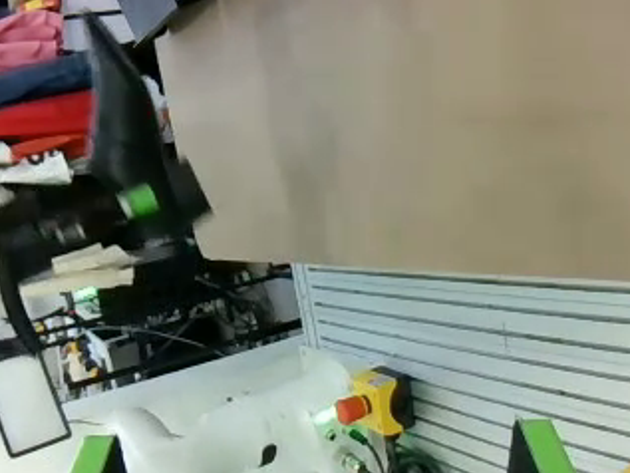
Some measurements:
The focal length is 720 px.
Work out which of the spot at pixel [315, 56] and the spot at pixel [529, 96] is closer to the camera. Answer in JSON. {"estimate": "spot at pixel [529, 96]"}
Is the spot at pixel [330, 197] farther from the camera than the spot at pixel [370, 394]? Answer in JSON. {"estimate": false}
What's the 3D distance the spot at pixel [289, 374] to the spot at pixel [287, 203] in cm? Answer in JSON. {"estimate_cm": 53.3}
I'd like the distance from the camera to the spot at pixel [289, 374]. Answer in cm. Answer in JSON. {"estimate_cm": 134.6}
